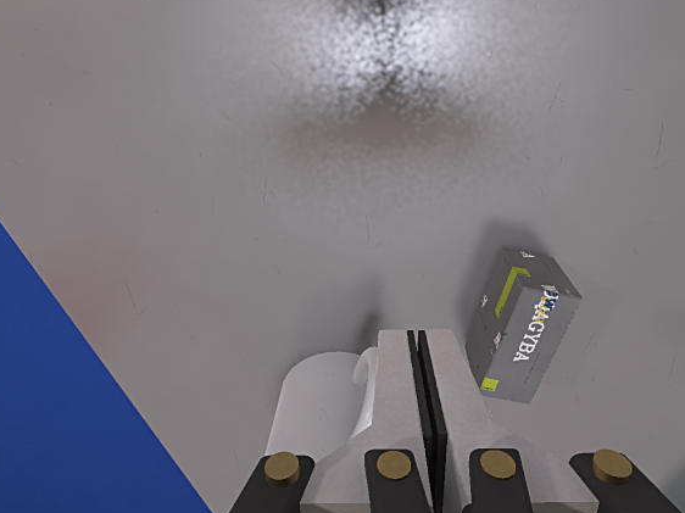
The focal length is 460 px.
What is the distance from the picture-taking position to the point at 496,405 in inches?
12.23

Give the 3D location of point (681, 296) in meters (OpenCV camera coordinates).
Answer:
(0.197, 0.023, 0.263)

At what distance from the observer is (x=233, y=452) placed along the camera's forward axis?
13.72 inches

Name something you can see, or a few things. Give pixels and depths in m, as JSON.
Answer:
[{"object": "box", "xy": [519, 324], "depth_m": 0.228}]

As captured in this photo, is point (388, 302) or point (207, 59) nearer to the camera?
point (207, 59)

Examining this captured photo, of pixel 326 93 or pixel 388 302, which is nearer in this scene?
pixel 326 93

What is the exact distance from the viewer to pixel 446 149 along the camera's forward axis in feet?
0.76

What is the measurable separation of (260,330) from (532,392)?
0.16 meters

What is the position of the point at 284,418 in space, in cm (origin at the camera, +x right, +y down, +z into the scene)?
(-3.3, 9.2, 26.5)

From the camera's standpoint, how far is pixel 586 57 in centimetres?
20.8

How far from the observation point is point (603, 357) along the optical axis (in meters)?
0.29

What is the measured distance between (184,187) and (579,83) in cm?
20.6

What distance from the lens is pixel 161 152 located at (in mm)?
243

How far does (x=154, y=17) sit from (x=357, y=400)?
22.0 centimetres

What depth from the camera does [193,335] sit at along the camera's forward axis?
0.30m

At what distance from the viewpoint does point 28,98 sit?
9.23 inches

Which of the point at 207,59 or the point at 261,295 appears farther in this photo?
the point at 261,295

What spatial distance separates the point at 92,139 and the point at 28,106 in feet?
0.11
